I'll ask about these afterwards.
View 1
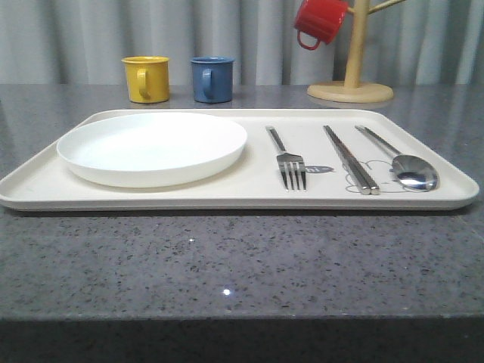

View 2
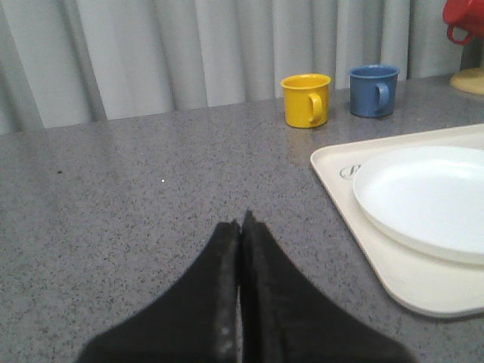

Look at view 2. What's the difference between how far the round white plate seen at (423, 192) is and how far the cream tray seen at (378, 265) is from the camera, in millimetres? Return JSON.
{"value_mm": 93}

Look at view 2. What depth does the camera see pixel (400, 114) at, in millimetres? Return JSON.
{"value_mm": 585}

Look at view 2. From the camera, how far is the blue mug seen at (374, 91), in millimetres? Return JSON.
{"value_mm": 557}

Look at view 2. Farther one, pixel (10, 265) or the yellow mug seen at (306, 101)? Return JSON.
{"value": "yellow mug seen at (306, 101)"}

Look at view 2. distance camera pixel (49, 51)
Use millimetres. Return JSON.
{"value_mm": 652}

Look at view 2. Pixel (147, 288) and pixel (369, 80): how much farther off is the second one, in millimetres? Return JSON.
{"value_mm": 245}

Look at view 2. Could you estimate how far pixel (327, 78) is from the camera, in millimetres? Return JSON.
{"value_mm": 573}

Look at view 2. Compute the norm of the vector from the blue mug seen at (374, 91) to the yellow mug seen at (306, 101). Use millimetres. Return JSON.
{"value_mm": 105}

